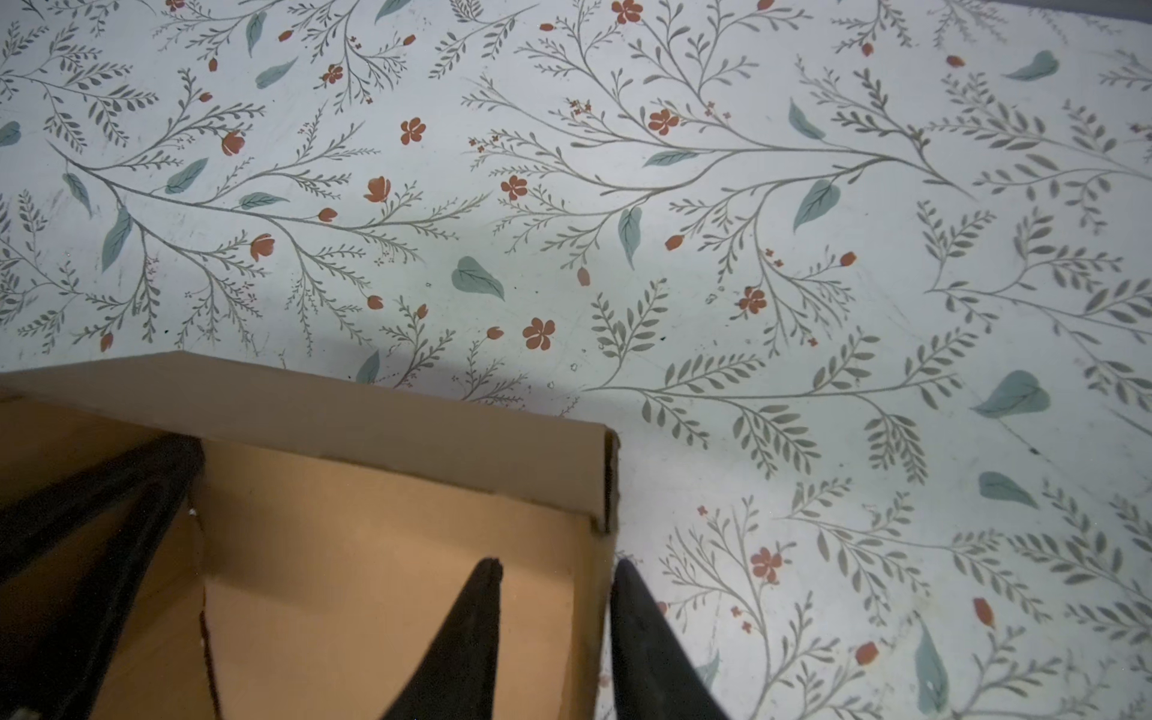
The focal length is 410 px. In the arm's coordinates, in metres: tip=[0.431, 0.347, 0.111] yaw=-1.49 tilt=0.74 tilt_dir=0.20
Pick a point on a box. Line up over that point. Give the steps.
Box: at (278, 561)
Going straight down, the gripper lands at: (573, 524)
Gap right in the picture ~ -0.106 m
Gap up in the picture ~ -0.006 m
Picture right, in the arm's axes = (cos(yaw), sin(yaw)) = (cos(-1.49), sin(-1.49)) = (0.081, -0.997)
Picture up, in the arm's axes = (-sin(yaw), cos(yaw)) = (0.997, 0.081)
Move = gap right * picture right + gap up * picture up = -0.106 * (0.081, -0.997) + (-0.006) * (0.997, 0.081) = (-0.015, 0.105) m
Goal = tip + move = (0.431, 0.347) + (-0.015, 0.105) = (0.416, 0.452) m
Length of the move = sqrt((-0.015)**2 + 0.105**2) = 0.106 m
Lined up before the move (within 0.02 m)? 0.106 >= 0.02, so no
